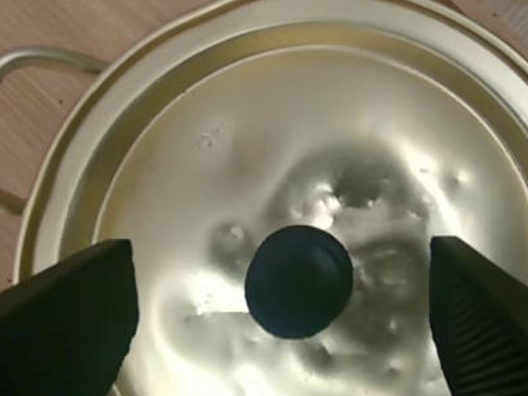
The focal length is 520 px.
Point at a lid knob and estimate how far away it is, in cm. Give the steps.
Position in the image: (299, 278)
Endpoints: (261, 245), (334, 318)
Size in the image = √((334 − 261)² + (318 − 245)²) = 103 px
Real size ≈ 2.5 cm
Distance = focal length × real size ÷ size in the image = 520 × 2.5 ÷ 103 = 12.6 cm
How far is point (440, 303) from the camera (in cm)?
10.8
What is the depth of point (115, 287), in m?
0.108
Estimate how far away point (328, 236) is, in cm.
13.9
